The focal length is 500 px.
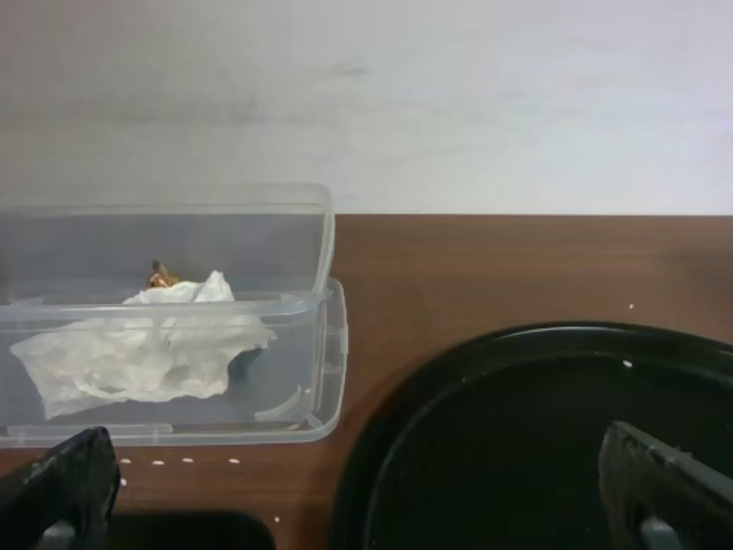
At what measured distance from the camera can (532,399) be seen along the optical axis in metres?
0.337

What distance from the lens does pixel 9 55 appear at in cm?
54.3

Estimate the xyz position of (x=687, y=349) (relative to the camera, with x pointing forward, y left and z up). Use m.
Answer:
(0.361, -0.235, -0.054)

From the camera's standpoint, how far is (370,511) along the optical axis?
263mm

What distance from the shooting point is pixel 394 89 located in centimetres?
55.2

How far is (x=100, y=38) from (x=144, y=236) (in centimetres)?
26.2

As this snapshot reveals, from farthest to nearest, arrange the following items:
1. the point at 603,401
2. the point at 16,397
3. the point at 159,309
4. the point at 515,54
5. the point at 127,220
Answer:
the point at 515,54
the point at 127,220
the point at 603,401
the point at 16,397
the point at 159,309

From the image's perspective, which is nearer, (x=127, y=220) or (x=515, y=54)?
(x=127, y=220)

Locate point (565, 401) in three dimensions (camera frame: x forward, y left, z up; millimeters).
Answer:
(336, -135, -85)

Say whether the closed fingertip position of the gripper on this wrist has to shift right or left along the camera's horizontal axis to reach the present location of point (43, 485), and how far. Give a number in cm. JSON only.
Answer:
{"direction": "left", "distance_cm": 4.7}

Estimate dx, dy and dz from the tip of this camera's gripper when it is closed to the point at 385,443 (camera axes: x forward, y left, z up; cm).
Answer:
(20.3, -1.3, -6.8)

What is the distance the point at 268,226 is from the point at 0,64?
39.7 centimetres

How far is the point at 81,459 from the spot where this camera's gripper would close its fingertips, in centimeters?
4.8

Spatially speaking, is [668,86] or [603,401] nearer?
[603,401]

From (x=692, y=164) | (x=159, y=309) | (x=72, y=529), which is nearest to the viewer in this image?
(x=72, y=529)

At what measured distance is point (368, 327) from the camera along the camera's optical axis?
0.415 metres

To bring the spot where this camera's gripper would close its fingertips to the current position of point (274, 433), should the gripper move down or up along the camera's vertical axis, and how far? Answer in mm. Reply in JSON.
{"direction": "down", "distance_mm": 64}

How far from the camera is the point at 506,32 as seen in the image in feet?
1.710

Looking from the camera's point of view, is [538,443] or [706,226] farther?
[706,226]

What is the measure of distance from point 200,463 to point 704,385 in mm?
344

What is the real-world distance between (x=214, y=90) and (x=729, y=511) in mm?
590

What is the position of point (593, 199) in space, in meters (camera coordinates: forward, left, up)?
(0.611, -0.279, 0.093)

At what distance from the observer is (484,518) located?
0.262m

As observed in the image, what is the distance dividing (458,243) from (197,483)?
0.371 m

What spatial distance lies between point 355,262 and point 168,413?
251 millimetres

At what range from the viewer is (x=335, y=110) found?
565 millimetres

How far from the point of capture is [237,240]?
0.436 meters
